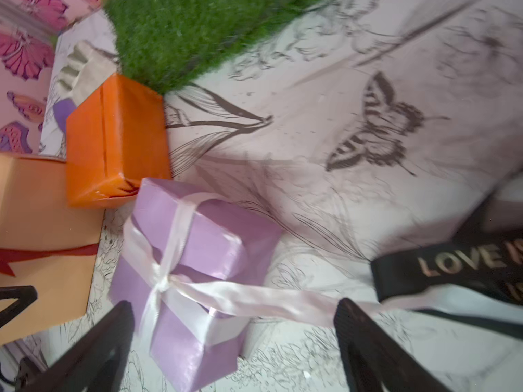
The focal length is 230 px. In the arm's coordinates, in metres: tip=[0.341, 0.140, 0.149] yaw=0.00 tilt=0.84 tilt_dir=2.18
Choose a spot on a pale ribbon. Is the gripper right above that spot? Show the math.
Pale ribbon: at (242, 301)
Spot straight below the gripper: (315, 269)
Gap right in the picture ≈ -0.034 m
Gap up in the picture ≈ -0.015 m
Picture right, in the arm's axes = (cos(yaw), sin(yaw)) = (cos(0.00), sin(0.00)) = (1.000, 0.000)
Picture up, in the arm's axes = (-sin(yaw), cos(yaw)) = (0.000, 1.000)
Move = gap right × picture right + gap up × picture up = -0.034 × (1.000, 0.000) + (-0.015) × (0.000, 1.000) = (-0.034, -0.015) m
New position = tip + move = (0.341, 0.140) + (-0.034, -0.015) = (0.307, 0.125) m
Length of the move = √((-0.034)² + (-0.015)²) = 0.037 m
Lined up (within 0.02 m)? 0.037 ≥ 0.02, so no
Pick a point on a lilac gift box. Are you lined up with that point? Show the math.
Lilac gift box: at (233, 237)
Spot straight below the gripper: (315, 269)
Gap right in the picture ≈ -0.039 m
Gap up in the picture ≈ 0.028 m
Picture right, in the arm's axes = (cos(yaw), sin(yaw)) = (cos(0.00), sin(0.00)) = (1.000, 0.000)
Picture up, in the arm's axes = (-sin(yaw), cos(yaw)) = (0.000, 1.000)
Move = gap right × picture right + gap up × picture up = -0.039 × (1.000, 0.000) + 0.028 × (0.000, 1.000) = (-0.039, 0.028) m
New position = tip + move = (0.341, 0.140) + (-0.039, 0.028) = (0.302, 0.168) m
Length of the move = √((-0.039)² + 0.028²) = 0.048 m
Lined up (within 0.02 m)? 0.048 ≥ 0.02, so no
